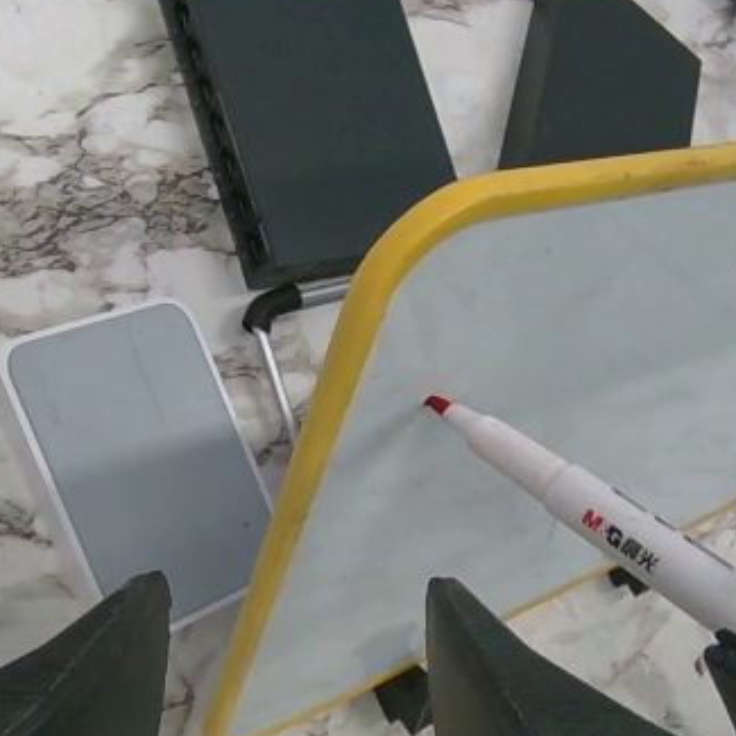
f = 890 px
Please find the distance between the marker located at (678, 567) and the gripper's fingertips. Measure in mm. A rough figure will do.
Roughly 61 mm.
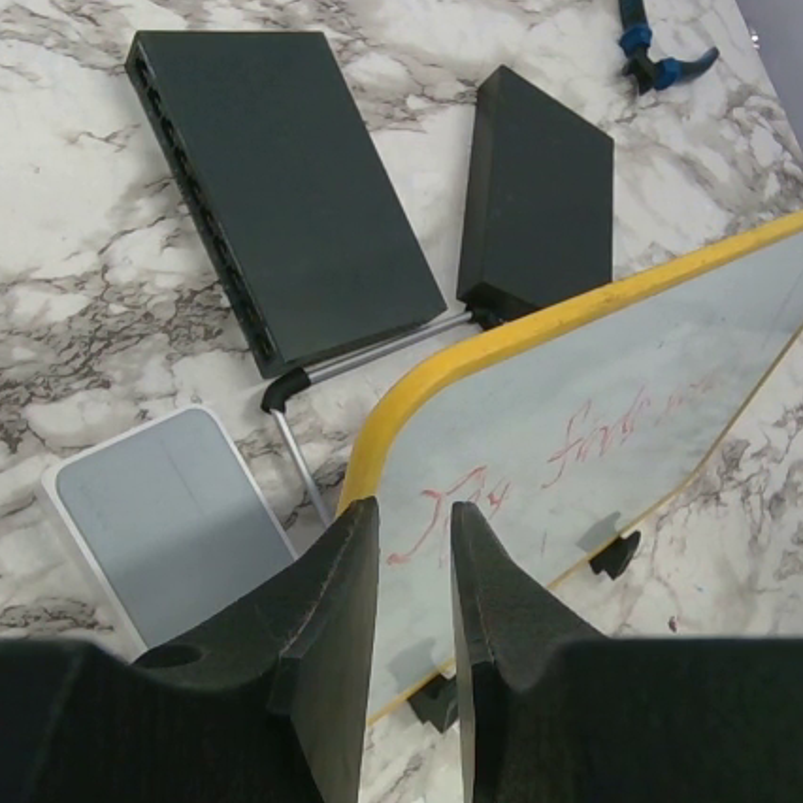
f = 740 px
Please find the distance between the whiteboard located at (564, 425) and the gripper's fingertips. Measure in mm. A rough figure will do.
Roughly 82 mm.
